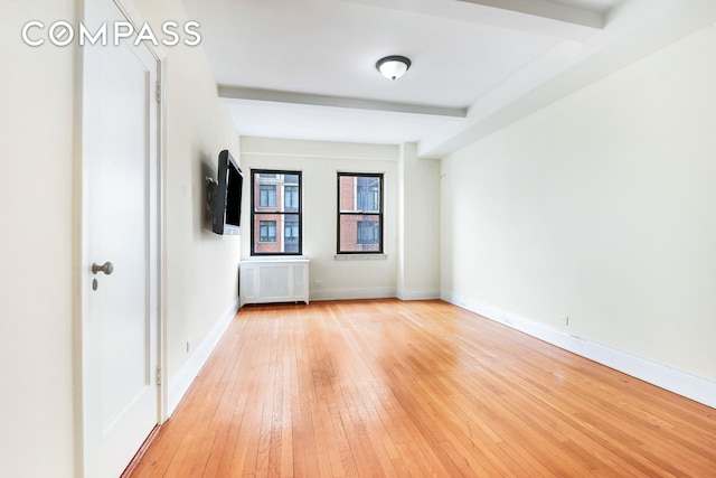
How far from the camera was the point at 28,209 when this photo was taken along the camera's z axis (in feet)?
3.30

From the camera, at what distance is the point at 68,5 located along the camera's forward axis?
119cm

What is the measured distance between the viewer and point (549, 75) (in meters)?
3.01

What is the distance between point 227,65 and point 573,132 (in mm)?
3540

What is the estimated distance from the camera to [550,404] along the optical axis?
2.24 m

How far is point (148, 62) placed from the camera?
1.83 meters

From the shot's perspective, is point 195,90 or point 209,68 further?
point 209,68

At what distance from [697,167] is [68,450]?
389 centimetres

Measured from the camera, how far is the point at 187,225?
2.51m

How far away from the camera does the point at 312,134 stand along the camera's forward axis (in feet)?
18.1

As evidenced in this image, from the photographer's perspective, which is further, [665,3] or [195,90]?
[195,90]

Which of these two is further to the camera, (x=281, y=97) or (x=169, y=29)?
(x=281, y=97)

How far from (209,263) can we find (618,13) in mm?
3951

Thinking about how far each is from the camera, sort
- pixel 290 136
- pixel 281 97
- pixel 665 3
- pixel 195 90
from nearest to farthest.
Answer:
pixel 665 3 → pixel 195 90 → pixel 281 97 → pixel 290 136

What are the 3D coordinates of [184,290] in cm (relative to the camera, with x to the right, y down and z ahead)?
(-129, 38, 243)

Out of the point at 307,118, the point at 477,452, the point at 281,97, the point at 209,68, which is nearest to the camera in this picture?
the point at 477,452

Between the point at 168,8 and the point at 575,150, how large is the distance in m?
3.67

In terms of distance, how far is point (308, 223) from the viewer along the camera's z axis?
233 inches

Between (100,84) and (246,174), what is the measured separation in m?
4.38

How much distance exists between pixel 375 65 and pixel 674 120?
2490mm

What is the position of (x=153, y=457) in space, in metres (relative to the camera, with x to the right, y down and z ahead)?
(-1.06, 1.13, 1.70)

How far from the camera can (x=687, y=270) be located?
7.89 ft

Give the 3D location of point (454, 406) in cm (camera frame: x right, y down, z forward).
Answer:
(65, 113, 221)
